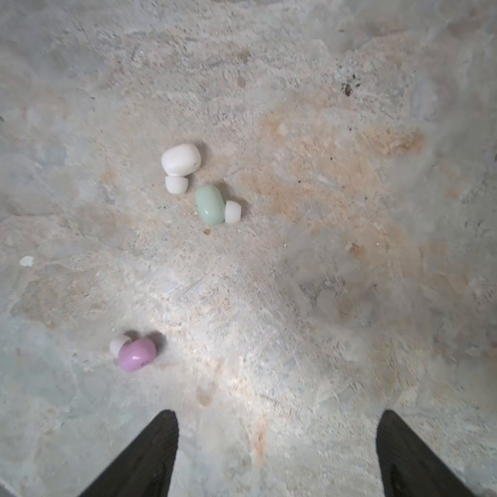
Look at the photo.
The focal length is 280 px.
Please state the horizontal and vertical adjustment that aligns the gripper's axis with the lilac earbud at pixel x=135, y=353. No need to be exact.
left by 0.08m; down by 0.03m
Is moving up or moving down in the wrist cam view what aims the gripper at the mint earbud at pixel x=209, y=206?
up
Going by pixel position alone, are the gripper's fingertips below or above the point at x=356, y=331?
below
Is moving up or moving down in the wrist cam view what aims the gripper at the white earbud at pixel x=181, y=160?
up
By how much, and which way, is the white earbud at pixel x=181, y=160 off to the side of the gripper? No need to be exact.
left by 0.05m
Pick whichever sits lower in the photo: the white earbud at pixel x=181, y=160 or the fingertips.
the fingertips
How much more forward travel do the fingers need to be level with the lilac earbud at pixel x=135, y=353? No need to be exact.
0.06m
